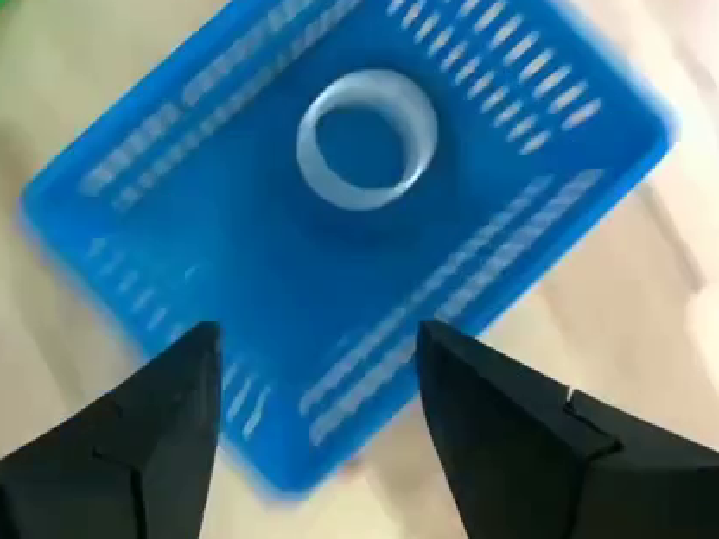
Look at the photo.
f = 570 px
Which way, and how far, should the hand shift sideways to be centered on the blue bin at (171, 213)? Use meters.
0.051 m left.
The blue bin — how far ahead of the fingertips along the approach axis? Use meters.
0.104 m.
